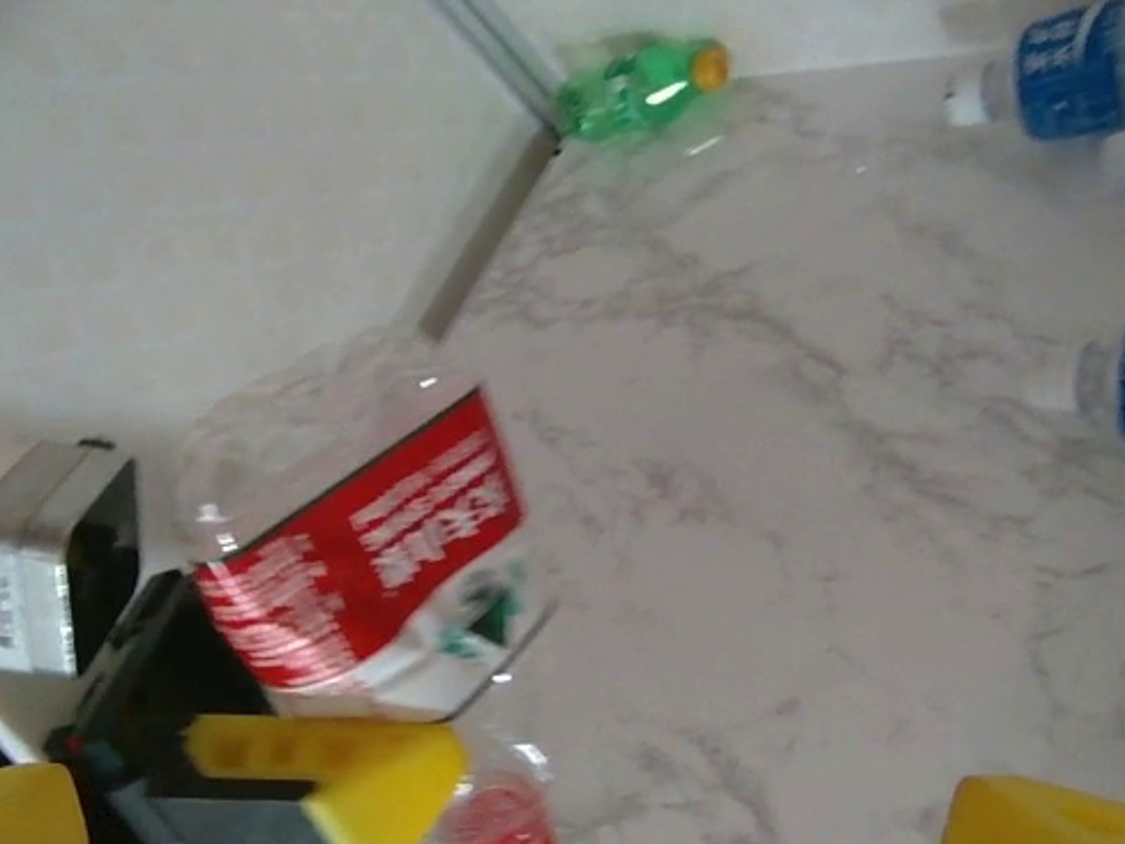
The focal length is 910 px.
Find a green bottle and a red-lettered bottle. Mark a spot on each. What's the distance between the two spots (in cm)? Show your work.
Green bottle: pixel (639, 91), depth: about 73.0 cm
Red-lettered bottle: pixel (349, 494), depth: about 19.4 cm
Offset in the image plane: about 33.9 cm
Depth offset = 73.0 - 19.4 = 53.6 cm
Total distance = sqrt(offset in the image plane^2 + depth offset^2) = sqrt(33.9^2 + 53.6^2) = 63.4 cm
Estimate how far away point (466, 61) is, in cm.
86.0
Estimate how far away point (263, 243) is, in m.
0.786
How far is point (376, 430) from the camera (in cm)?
19.8
